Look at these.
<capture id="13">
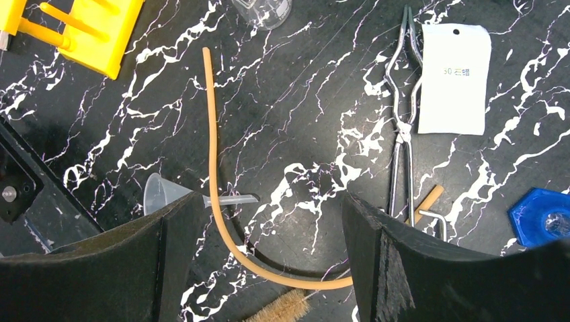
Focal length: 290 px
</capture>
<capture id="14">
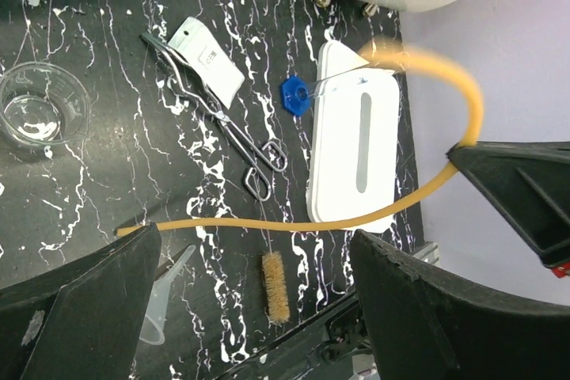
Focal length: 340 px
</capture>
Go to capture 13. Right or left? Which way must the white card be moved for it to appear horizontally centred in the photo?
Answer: left
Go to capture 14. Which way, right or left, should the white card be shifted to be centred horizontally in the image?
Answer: right
